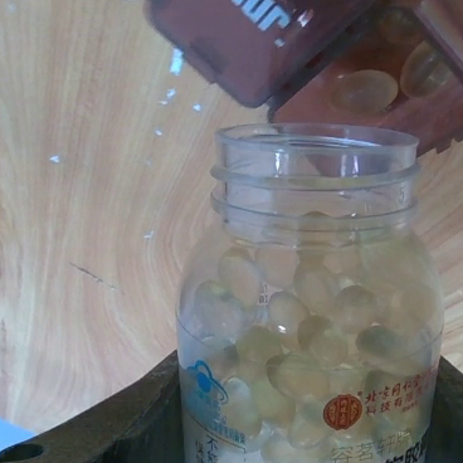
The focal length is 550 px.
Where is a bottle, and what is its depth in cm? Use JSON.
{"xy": [312, 303], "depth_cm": 8.2}
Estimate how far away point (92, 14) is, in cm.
13.0
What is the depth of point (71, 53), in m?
0.14
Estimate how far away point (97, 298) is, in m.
0.25
